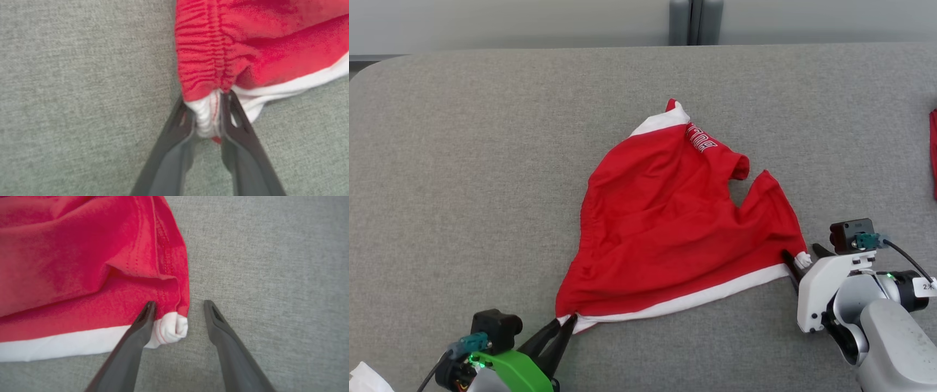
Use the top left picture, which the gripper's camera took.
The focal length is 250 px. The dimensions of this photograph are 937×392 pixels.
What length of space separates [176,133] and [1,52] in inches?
3.35

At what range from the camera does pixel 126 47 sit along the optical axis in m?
0.12

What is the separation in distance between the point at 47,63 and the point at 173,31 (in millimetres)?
59

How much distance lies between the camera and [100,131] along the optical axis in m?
0.11

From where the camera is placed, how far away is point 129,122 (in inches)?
4.46

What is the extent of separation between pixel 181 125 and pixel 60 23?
0.257 feet

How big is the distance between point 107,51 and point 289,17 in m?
0.09

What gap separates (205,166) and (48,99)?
7.4 cm

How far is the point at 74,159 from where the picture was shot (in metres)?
0.11

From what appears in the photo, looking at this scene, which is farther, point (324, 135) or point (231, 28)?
point (324, 135)

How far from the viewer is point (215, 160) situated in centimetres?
11.8

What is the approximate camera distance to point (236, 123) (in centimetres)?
8.6

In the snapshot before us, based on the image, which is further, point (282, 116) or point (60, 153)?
point (282, 116)

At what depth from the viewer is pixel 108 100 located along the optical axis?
11.4cm

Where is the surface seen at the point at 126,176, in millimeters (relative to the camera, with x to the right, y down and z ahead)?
(-20, 32, 108)

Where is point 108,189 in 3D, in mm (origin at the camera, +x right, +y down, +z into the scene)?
(-26, 37, 106)

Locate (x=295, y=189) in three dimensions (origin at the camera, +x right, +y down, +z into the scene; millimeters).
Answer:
(62, 47, 125)

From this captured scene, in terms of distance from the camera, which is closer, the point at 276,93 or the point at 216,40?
the point at 216,40

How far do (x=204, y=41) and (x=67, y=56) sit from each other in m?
0.06

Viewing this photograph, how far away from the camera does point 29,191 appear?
0.10 meters

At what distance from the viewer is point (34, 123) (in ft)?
0.35
